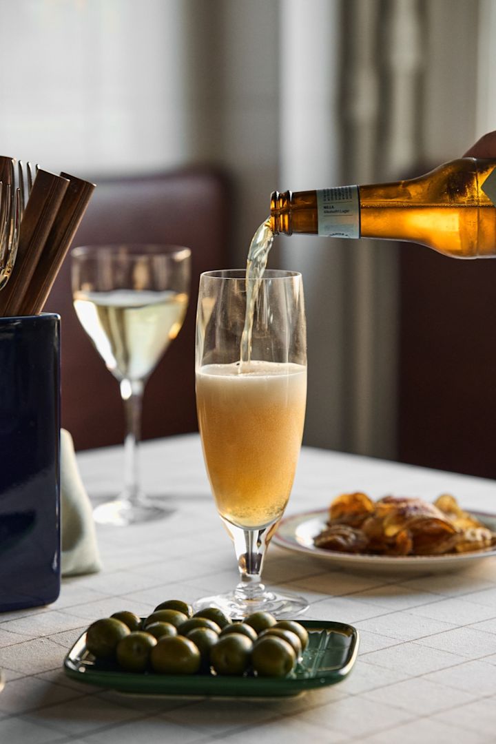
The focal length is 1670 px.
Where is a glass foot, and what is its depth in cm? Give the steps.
Position in the image: (255, 604)
Edge pixels: (193, 603), (308, 604)
Size in pixels = √((308 - 193)² + (604 - 603)²) = 115 px
Physical size ≈ 7.4 cm
Distance = focal length · physical size / size in pixels = 1670 · 7.4 / 115 = 107.5 cm
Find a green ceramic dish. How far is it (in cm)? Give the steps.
Position in the image: (305, 676)
Edge pixels: (73, 678), (354, 660)
Size in pixels = √((354 - 73)² + (678 - 660)²) = 282 px
Physical size ≈ 15.2 cm
Distance = focal length · physical size / size in pixels = 1670 · 15.2 / 282 = 90.0 cm
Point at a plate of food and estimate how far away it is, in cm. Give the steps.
Position in the image: (211, 653)
Edge pixels: (68, 653), (356, 656)
Size in pixels = √((356 - 68)² + (656 - 653)²) = 288 px
Physical size ≈ 15.7 cm
Distance = focal length · physical size / size in pixels = 1670 · 15.7 / 288 = 91.0 cm
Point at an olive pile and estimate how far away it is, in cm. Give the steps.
Position in the image: (198, 641)
Edge pixels: (86, 637), (305, 645)
Size in pixels = √((305 - 86)² + (645 - 637)²) = 219 px
Physical size ≈ 12.0 cm
Distance = focal length · physical size / size in pixels = 1670 · 12.0 / 219 = 91.5 cm
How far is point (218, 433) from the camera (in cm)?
108.2
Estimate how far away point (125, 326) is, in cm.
145.8
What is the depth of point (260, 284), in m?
1.061
